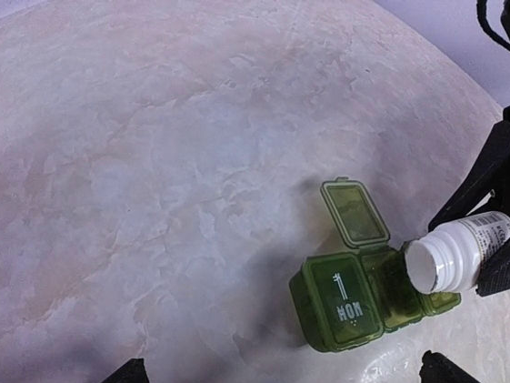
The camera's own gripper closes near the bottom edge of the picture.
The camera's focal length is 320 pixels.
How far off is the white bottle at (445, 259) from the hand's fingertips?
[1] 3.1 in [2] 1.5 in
1
